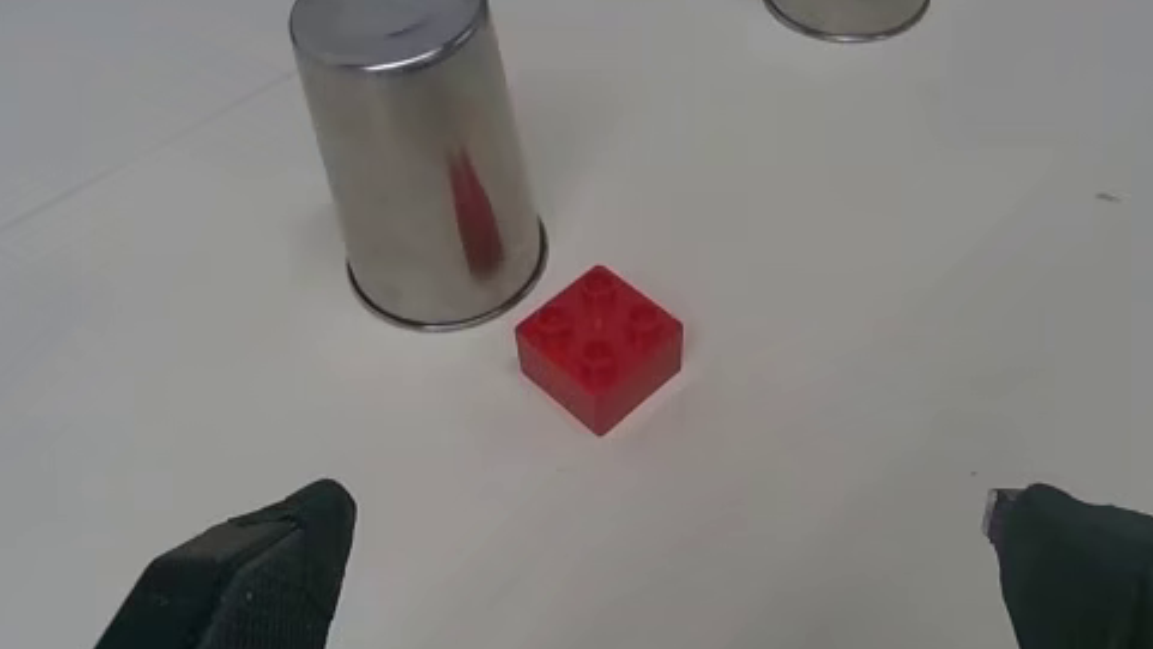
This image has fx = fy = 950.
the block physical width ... 37 mm
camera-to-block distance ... 238 mm
